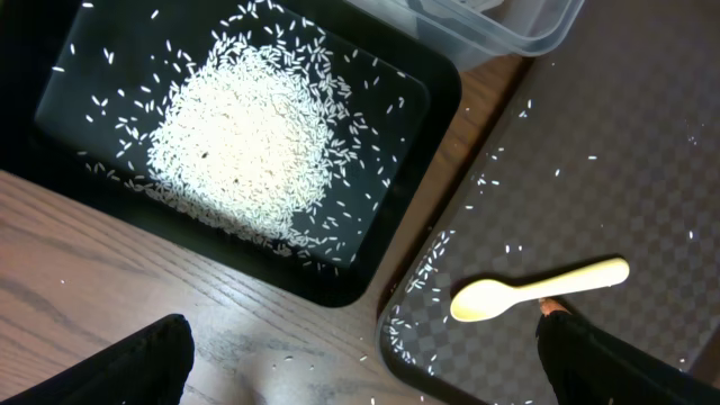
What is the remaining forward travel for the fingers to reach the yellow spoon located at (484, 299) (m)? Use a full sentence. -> Measured along the approach axis, the fingertips are short of the yellow spoon located at (484, 299) by 0.163 metres.
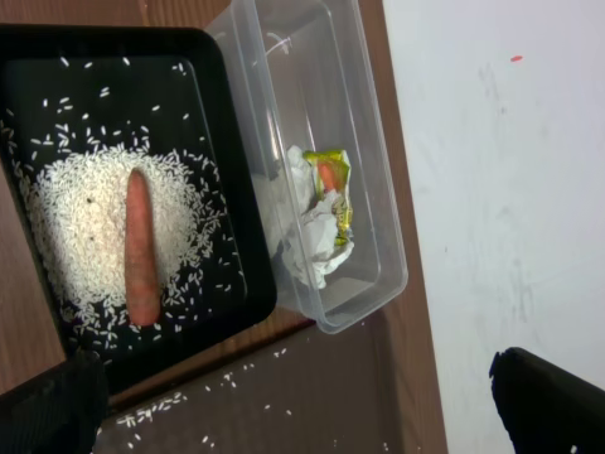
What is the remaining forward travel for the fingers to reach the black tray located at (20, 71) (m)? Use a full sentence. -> Measured along the approach axis, the fingertips are short of the black tray located at (20, 71) by 0.251 metres.
